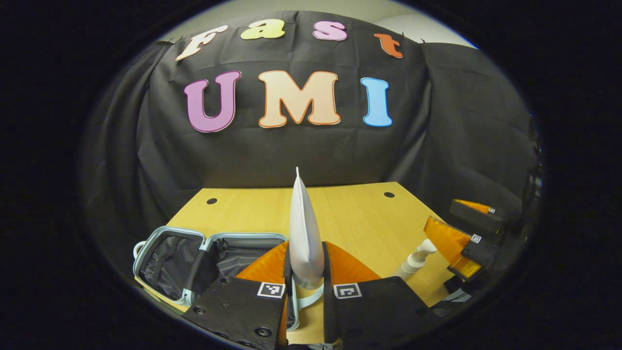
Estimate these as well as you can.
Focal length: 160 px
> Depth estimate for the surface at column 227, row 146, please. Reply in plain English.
The camera sees the surface at column 227, row 146 at a depth of 61.7 centimetres.
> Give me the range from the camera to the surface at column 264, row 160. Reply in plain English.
The distance between the lens and the surface at column 264, row 160 is 68.3 centimetres.
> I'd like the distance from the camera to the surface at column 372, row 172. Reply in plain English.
From where the picture was taken, the surface at column 372, row 172 is about 77.8 centimetres away.
